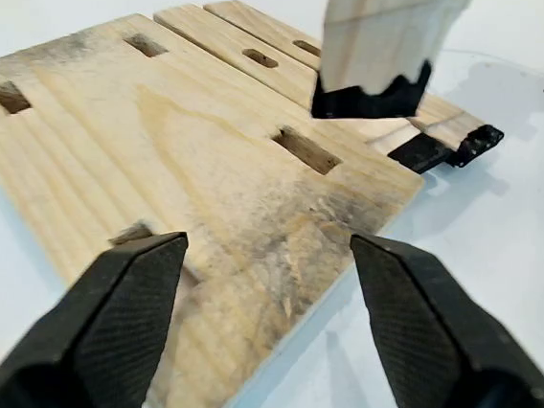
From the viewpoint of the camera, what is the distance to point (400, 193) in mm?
131

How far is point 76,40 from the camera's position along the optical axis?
19.1cm

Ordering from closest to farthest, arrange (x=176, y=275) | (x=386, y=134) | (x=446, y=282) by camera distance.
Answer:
(x=446, y=282) < (x=176, y=275) < (x=386, y=134)

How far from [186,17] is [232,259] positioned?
8.85 inches

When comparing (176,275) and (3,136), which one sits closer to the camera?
(176,275)

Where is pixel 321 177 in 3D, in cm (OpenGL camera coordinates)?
(2.2, 1.2, -13.2)

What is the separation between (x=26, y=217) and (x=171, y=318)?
0.242 feet

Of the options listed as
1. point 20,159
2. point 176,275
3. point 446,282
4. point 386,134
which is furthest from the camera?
point 386,134

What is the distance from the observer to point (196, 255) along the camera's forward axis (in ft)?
0.345

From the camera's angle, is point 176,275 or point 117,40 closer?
point 176,275

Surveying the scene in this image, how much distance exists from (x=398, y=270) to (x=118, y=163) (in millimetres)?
121

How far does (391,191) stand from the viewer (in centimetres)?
13.1

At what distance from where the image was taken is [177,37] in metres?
0.204

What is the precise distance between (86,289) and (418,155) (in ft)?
0.553

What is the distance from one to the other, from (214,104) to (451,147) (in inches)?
5.44

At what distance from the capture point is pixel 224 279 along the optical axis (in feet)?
0.329

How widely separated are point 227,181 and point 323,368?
0.086 metres

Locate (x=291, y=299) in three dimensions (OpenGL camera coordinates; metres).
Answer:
(0.007, -0.033, -0.098)

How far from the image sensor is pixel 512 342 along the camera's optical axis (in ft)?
0.170

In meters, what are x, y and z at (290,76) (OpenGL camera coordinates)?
(0.013, 0.087, -0.203)

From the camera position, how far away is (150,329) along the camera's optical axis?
0.072 metres

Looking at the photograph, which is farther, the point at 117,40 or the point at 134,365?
the point at 117,40

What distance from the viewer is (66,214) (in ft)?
0.372
